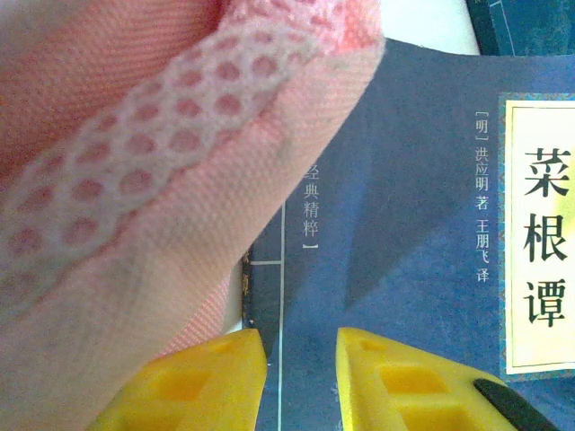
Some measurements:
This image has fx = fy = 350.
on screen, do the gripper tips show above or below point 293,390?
Above.
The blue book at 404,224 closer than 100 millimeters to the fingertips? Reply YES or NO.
YES.
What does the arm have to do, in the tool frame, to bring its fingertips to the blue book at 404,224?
Right by 33 millimeters, up by 23 millimeters, forward by 26 millimeters.
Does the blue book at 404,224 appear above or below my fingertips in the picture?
Above.
